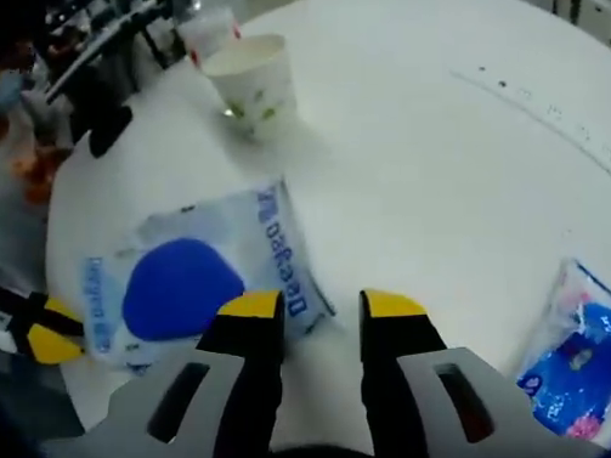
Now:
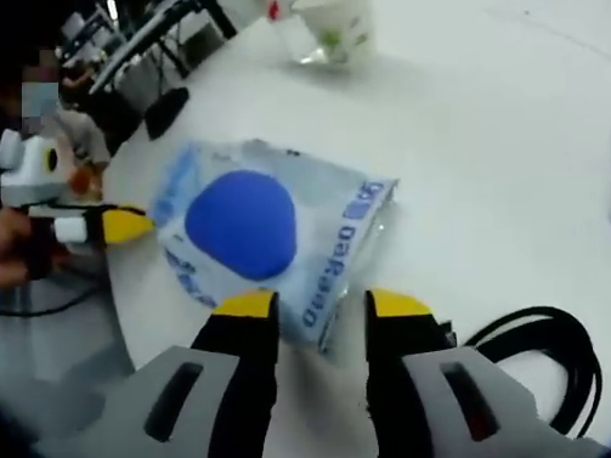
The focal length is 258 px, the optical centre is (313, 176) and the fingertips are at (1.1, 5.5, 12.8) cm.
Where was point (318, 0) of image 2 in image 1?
[226, 66]
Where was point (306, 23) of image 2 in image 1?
[215, 86]
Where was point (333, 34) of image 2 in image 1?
[237, 106]
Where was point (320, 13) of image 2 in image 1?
[225, 80]
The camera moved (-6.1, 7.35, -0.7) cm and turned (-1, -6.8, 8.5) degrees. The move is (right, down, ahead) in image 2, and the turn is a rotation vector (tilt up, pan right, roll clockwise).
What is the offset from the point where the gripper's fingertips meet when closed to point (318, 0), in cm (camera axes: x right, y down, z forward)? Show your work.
Match in image 1: (226, 66)
Lens distortion: too large to triangulate
Depth ≈ 20.6 cm
Right of the camera ≈ 0.5 cm
Down from the camera ≈ -16.9 cm
From the fingertips = (right, down, depth) - fingertips = (0.5, -16.9, 20.6) - (1.1, 5.5, 12.8) = (-0.6, -22.4, 7.8) cm
Between the fingers? no
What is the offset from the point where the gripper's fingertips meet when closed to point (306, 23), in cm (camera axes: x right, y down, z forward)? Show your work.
Match in image 1: (215, 86)
Lens distortion: too large to triangulate
Depth ≈ 20.4 cm
Right of the camera ≈ -0.6 cm
Down from the camera ≈ -13.9 cm
From the fingertips = (right, down, depth) - fingertips = (-0.6, -13.9, 20.4) - (1.1, 5.5, 12.8) = (-1.7, -19.4, 7.6) cm
Between the fingers? no
